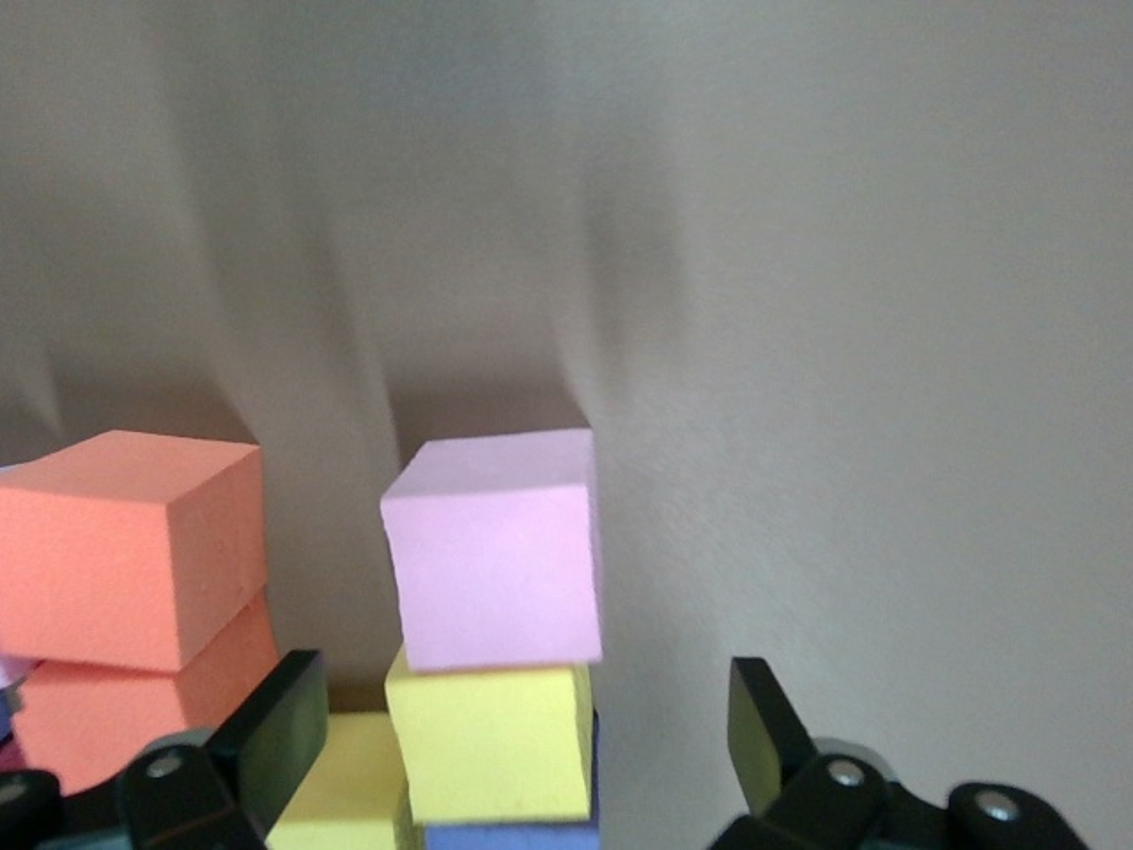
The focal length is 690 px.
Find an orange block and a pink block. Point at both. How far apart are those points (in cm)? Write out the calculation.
Orange block: pixel (131, 532), depth ~ 20.7 cm
Pink block: pixel (489, 517), depth ~ 19.1 cm
Difference across the image ~ 11.1 cm
Depth difference = 20.7 - 19.1 = 1.6 cm
Distance = sqrt(difference across the image**2 + depth difference**2) = sqrt(11.1**2 + 1.6**2) = 11.2 cm
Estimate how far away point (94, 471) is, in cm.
22.4
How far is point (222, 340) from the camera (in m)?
0.250
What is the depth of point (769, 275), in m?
0.238
